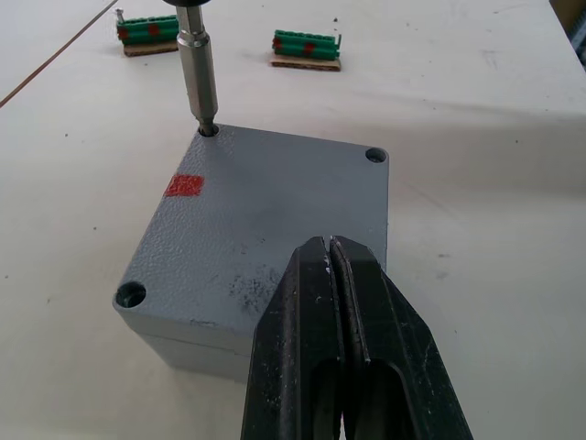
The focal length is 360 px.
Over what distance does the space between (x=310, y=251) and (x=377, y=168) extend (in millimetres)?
52

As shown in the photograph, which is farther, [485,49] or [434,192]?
[485,49]

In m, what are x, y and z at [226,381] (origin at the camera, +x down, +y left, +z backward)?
(0.059, 0.024, -0.131)

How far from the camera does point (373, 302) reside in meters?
0.067

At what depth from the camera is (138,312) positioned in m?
0.091

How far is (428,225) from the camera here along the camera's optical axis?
18.0cm

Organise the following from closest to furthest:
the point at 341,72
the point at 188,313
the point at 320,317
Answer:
the point at 320,317
the point at 188,313
the point at 341,72

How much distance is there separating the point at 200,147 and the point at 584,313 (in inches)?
6.98

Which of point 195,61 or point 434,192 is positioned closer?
point 195,61

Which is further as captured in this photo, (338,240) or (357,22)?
(357,22)

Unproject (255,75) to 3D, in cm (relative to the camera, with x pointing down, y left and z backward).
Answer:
(-10.0, 2.5, -25.0)

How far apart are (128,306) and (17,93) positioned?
0.210m

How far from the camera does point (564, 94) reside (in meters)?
0.263

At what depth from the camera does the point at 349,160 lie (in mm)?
129

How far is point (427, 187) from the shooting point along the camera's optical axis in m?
0.196

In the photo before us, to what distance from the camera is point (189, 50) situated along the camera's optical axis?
10.6cm

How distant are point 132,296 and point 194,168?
4.6 centimetres

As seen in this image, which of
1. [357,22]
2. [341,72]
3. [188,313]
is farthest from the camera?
[357,22]

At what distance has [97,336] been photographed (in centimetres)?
13.9

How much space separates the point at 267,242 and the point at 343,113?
15.1 cm

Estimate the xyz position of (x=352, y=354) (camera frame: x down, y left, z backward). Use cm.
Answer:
(2.3, -1.0, -6.2)

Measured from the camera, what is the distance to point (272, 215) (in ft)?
0.365
